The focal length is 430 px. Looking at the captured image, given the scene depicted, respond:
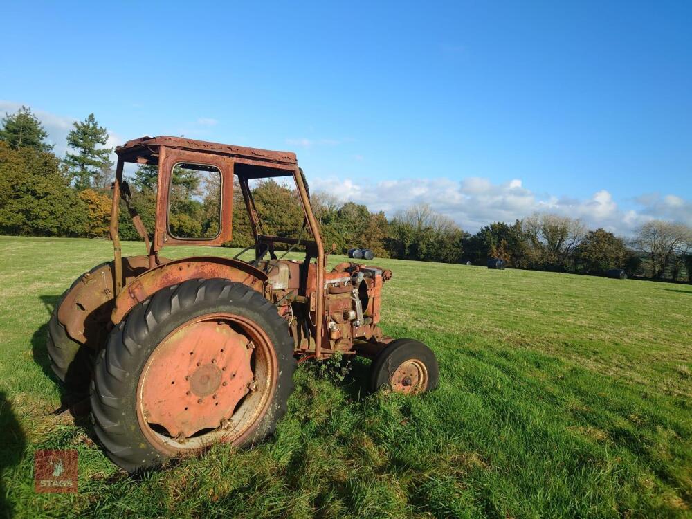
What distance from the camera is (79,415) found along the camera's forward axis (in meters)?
3.76

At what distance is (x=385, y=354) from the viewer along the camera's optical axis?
4.48 metres

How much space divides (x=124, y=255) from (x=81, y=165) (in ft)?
131

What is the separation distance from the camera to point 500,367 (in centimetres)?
642

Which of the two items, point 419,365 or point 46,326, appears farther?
point 46,326

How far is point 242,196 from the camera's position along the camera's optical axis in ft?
16.4

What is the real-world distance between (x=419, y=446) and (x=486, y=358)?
3.68m

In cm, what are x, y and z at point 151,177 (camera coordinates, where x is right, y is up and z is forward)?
(-231, 97, 511)

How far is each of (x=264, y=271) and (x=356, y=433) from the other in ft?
6.01

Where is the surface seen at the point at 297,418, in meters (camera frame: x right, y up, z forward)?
(-0.46, -1.50, 4.07)

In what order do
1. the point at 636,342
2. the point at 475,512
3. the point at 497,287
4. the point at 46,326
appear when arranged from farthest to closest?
1. the point at 497,287
2. the point at 636,342
3. the point at 46,326
4. the point at 475,512

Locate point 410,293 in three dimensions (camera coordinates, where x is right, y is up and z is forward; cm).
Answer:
(232, -123, 1544)

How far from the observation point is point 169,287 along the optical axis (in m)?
3.16

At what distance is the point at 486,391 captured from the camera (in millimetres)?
5184

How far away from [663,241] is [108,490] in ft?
194

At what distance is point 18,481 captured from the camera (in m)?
2.81

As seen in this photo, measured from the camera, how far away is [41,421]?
11.9ft

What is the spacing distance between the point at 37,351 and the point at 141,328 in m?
4.13

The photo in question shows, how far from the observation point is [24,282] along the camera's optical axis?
12938 millimetres

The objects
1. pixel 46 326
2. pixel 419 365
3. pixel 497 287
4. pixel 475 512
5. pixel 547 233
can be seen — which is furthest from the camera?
pixel 547 233

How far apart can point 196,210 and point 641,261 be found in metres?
52.4

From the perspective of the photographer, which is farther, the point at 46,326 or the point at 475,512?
the point at 46,326

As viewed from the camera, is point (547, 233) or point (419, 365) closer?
point (419, 365)
